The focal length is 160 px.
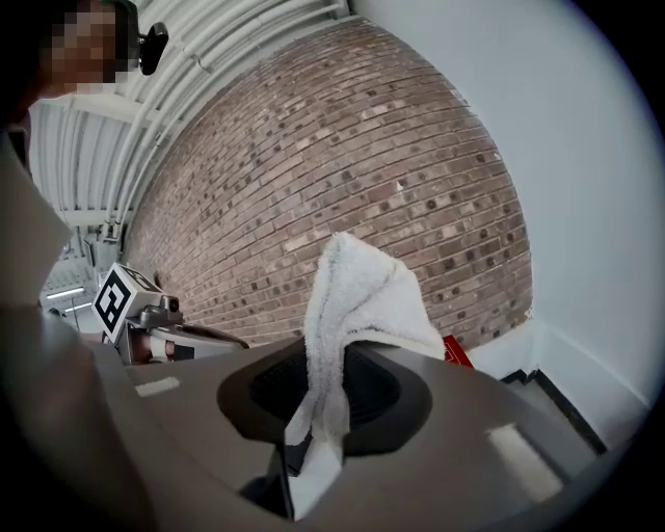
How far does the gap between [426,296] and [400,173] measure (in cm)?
50.3

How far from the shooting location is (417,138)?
1.622ft

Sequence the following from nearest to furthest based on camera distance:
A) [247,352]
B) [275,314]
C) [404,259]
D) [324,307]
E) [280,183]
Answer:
1. [247,352]
2. [324,307]
3. [404,259]
4. [280,183]
5. [275,314]

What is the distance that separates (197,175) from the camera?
80.5 centimetres

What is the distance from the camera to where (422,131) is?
0.48 m

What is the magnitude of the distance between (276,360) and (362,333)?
0.05 metres

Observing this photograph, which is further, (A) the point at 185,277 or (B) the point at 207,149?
(A) the point at 185,277

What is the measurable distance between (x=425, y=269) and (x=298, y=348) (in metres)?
0.62

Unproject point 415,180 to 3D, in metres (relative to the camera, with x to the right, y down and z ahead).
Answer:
(0.327, -0.314, 0.526)

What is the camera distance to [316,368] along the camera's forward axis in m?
0.09

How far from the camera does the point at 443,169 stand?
0.49 meters

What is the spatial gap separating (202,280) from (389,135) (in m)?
1.35

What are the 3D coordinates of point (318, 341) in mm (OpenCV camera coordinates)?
(-7, 47, 85)

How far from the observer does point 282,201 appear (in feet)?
2.21

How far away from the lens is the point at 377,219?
58.4cm

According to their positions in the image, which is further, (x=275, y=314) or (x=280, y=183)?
(x=275, y=314)

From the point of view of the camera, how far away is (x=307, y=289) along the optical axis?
696 mm

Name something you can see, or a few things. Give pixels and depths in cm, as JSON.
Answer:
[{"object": "box", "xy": [457, 353], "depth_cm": 39.4}]
